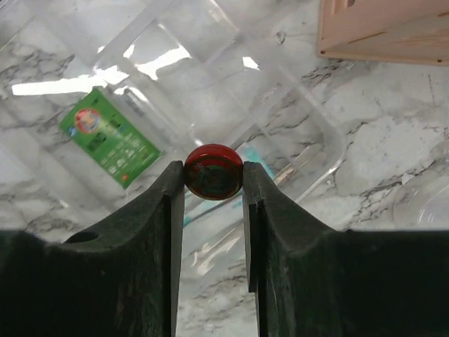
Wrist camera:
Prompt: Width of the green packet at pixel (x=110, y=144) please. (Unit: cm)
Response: 3.0

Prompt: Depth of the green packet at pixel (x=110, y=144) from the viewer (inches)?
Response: 8.1

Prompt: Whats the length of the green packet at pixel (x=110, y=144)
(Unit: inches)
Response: 2.2

